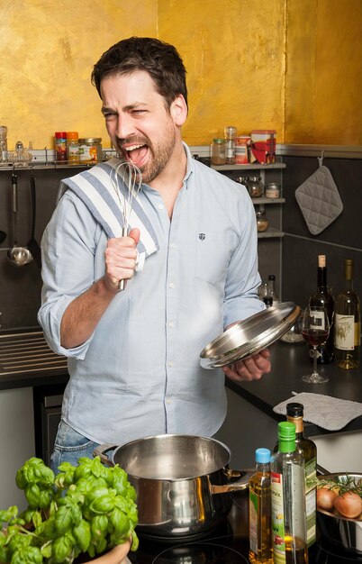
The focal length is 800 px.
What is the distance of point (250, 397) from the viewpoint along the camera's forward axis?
234cm

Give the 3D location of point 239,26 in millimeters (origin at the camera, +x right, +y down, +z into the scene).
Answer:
(236, -1039, 3240)

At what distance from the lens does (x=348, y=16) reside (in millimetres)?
2926

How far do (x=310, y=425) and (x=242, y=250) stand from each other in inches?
20.1

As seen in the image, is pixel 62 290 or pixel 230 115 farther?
pixel 230 115

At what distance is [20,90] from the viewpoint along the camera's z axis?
2.98 meters

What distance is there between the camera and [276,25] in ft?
10.8

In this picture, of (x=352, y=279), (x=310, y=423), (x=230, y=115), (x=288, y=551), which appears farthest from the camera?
(x=230, y=115)

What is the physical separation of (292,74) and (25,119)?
3.68 feet

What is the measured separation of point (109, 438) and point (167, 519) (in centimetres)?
60

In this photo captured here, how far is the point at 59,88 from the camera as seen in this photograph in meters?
3.04

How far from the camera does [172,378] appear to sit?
71.4 inches

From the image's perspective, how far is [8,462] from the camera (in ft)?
8.55

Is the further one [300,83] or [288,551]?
[300,83]

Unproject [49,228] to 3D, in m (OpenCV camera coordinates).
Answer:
(-0.29, -0.12, 1.77)

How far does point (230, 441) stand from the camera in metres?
2.62

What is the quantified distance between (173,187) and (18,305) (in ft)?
4.47

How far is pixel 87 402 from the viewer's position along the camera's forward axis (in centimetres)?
182

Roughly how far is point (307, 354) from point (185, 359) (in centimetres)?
98

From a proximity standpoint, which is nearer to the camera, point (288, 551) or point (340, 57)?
point (288, 551)

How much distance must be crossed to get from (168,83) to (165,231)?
0.33 m

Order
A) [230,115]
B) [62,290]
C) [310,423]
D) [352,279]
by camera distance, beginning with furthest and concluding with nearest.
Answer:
1. [230,115]
2. [352,279]
3. [310,423]
4. [62,290]

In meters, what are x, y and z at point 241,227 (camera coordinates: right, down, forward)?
(0.15, -0.13, 1.95)
